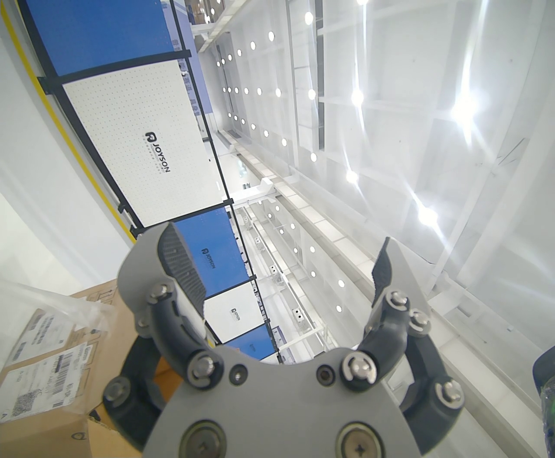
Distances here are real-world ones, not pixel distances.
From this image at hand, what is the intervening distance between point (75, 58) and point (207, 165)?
51.47 inches

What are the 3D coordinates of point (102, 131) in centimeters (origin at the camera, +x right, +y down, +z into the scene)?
(-160.7, -86.9, 174.5)

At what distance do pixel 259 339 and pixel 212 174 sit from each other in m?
3.798

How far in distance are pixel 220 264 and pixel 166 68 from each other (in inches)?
93.40

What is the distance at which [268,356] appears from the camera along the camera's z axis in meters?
5.200

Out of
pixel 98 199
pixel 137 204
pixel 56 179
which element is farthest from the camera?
pixel 137 204

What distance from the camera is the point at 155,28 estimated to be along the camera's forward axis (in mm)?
1534

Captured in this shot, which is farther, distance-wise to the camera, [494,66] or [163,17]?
[494,66]

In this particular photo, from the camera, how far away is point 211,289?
10.765 ft

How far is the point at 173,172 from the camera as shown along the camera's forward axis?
2.172 metres

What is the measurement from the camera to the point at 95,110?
5.414ft

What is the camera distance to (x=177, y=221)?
247.5 centimetres

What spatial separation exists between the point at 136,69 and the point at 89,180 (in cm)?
104.3

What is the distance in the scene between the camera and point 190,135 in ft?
6.751

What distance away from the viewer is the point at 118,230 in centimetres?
199.0

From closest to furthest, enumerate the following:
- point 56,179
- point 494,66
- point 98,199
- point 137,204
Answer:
point 56,179
point 98,199
point 137,204
point 494,66

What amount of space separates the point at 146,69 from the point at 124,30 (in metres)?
0.295

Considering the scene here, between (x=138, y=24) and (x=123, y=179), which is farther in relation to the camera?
(x=123, y=179)

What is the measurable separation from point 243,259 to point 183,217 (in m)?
1.143

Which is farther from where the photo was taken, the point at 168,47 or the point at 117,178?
the point at 117,178

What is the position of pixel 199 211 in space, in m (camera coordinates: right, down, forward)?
(-1.027, -0.216, 2.521)

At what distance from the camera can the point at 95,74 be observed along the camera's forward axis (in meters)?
1.529

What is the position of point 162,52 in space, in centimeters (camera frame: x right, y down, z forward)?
(-101.6, -148.4, 163.5)
